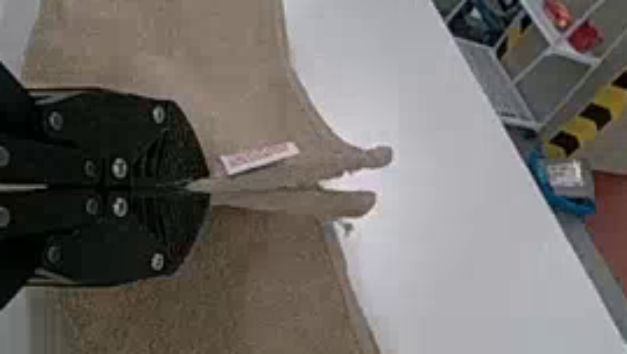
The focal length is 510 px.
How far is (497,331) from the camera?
14.30 inches

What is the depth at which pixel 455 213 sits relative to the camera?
0.429 m

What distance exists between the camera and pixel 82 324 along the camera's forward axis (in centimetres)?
25.2

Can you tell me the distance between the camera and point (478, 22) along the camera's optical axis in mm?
2838

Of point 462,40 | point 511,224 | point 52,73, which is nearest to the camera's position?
point 52,73

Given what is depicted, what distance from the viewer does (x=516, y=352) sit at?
1.175ft

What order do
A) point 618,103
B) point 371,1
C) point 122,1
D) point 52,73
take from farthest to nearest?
1. point 618,103
2. point 371,1
3. point 122,1
4. point 52,73

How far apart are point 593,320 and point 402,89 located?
0.933 feet

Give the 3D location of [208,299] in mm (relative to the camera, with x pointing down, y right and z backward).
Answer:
(66, -55, -280)

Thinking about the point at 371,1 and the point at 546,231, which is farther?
the point at 371,1

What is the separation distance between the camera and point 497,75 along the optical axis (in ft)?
7.973

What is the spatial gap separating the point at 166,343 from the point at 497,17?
277.8 cm

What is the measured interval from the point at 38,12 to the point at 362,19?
32.3 cm

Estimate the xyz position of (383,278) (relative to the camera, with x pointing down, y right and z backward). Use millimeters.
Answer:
(71, 50, -351)

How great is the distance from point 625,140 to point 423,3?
2.109 metres

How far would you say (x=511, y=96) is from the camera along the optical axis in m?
2.356

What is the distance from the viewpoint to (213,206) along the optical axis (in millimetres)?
313

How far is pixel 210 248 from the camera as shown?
0.978 feet

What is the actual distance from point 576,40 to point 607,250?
0.921 metres

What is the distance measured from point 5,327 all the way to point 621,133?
2.540 metres

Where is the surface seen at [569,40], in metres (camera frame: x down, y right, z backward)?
(-0.560, 1.048, -1.955)

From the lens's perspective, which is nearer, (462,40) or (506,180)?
(506,180)

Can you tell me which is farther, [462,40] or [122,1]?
[462,40]
